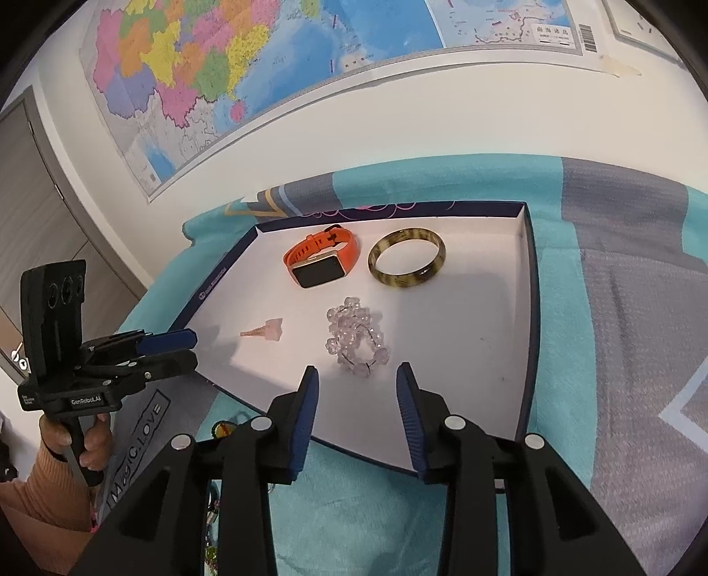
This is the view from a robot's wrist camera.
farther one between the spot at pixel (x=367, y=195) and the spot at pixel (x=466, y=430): the spot at pixel (x=367, y=195)
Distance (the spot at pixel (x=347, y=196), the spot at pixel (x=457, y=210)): 0.153 m
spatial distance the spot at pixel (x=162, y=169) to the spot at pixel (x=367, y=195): 0.494 m
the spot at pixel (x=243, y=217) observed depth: 0.411 m
